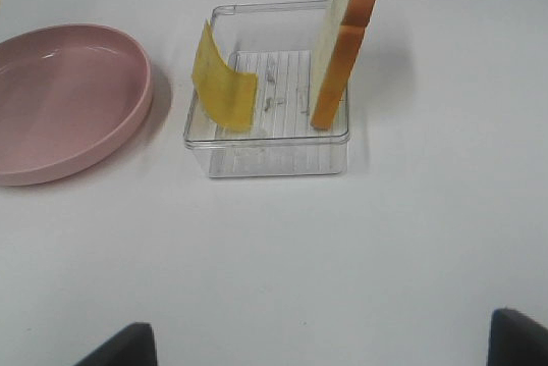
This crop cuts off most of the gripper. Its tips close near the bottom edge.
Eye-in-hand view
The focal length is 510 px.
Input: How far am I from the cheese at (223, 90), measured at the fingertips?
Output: Approximately 40.1 centimeters.
